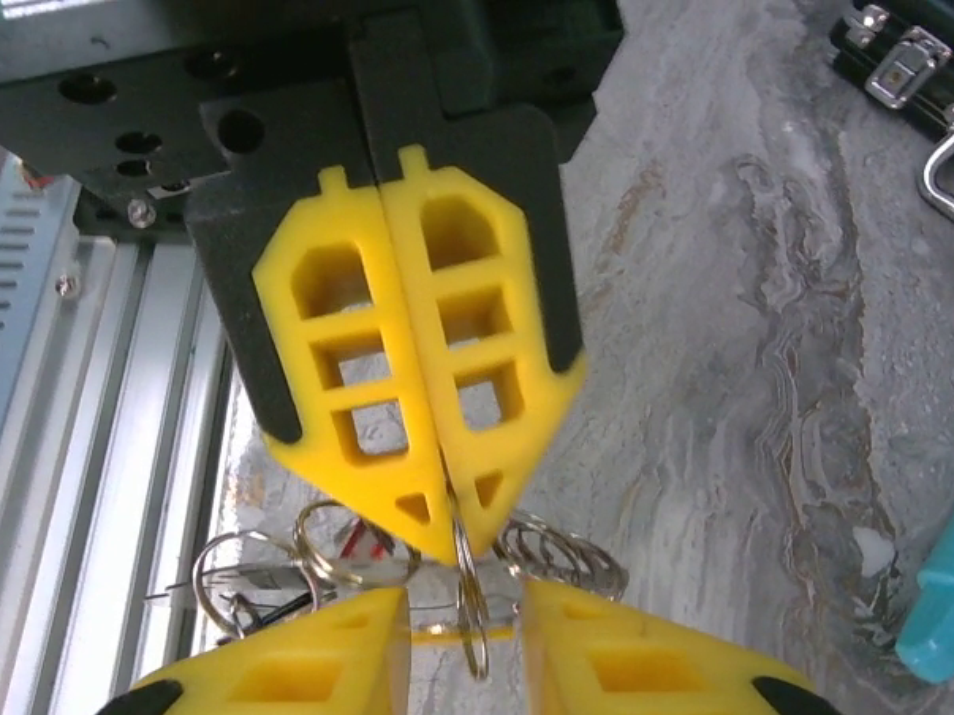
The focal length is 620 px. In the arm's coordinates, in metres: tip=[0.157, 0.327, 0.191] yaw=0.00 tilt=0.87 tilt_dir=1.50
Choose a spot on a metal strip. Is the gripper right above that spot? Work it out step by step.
Metal strip: at (7, 280)
Going straight down, the gripper lands at: (432, 644)
Gap right in the image ≈ -0.212 m
Gap up in the image ≈ 0.167 m
Image right, in the arm's axes = (cos(yaw), sin(yaw)) = (cos(0.00), sin(0.00)) = (1.000, 0.000)
Image up, in the arm's axes = (-sin(yaw), cos(yaw)) = (0.000, 1.000)
Move = gap right × image right + gap up × image up = -0.212 × (1.000, 0.000) + 0.167 × (0.000, 1.000) = (-0.212, 0.167) m
Target = tip + move = (0.157, 0.327) + (-0.212, 0.167) = (-0.055, 0.494) m
Distance to move = √((-0.212)² + 0.167²) = 0.270 m
Lined up (within 0.02 m)? 0.270 ≥ 0.02, so no
